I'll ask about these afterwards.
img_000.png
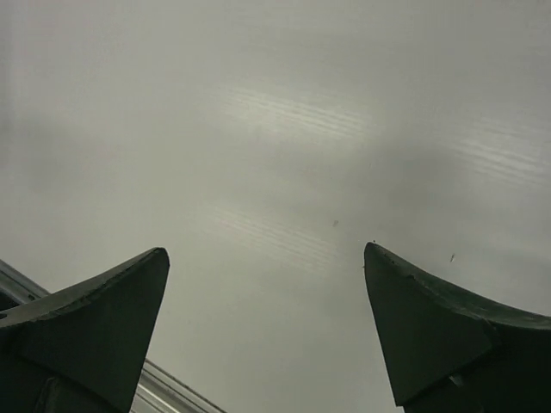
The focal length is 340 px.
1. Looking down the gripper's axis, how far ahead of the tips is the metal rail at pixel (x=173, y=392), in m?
0.009 m
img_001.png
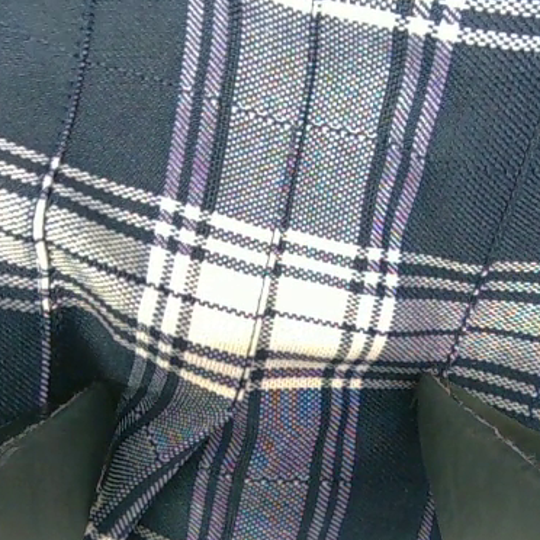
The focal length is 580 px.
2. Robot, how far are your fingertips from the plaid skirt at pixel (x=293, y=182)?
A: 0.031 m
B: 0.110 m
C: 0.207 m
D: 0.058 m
D
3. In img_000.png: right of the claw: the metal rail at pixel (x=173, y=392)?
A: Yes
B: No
B
